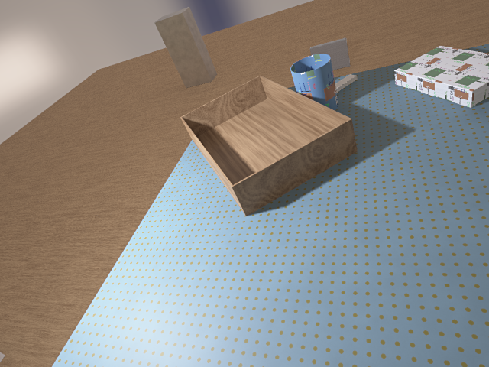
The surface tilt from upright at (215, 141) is 90°.
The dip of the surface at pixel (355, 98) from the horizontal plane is 0°.
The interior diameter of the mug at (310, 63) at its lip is 7.8 centimetres.
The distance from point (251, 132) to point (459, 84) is 39.6 centimetres.
